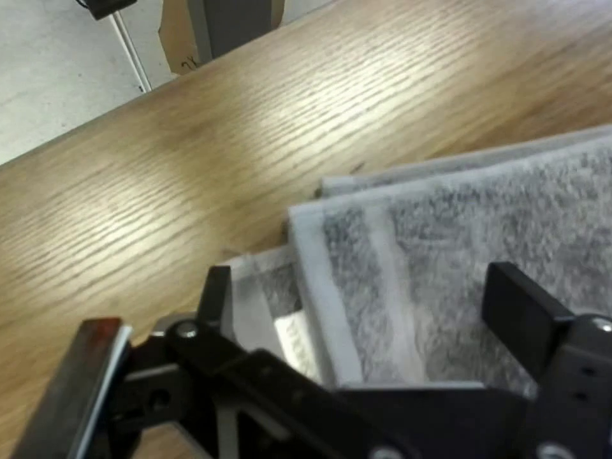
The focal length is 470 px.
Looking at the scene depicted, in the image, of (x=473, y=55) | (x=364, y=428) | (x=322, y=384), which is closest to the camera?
(x=364, y=428)

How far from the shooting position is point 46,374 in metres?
0.164

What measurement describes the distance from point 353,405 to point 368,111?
137mm

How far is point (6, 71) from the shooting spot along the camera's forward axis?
3.183ft

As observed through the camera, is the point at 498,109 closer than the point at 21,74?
Yes

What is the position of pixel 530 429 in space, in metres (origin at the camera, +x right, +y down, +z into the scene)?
(0.035, 0.031, 0.075)

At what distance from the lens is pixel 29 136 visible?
0.942 meters

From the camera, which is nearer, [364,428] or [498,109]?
[364,428]

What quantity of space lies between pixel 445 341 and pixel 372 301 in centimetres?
3.1

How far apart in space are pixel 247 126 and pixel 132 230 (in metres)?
0.061

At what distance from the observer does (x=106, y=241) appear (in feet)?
0.572

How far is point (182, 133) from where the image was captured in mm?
184

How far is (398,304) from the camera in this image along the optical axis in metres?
0.180

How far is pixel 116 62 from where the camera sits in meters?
0.988

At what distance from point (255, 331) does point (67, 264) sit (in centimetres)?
7.5

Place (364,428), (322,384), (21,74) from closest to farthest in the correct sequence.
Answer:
(364,428) < (322,384) < (21,74)

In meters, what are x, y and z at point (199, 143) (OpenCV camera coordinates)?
(-0.043, -0.034, 0.184)

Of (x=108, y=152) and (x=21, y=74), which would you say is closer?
(x=108, y=152)

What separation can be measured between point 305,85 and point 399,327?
0.103 metres

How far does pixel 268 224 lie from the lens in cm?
18.1

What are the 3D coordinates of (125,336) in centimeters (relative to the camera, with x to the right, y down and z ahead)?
(-4.2, 2.5, 10.8)

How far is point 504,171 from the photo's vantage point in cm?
19.2

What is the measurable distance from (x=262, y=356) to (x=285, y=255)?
8.5 centimetres
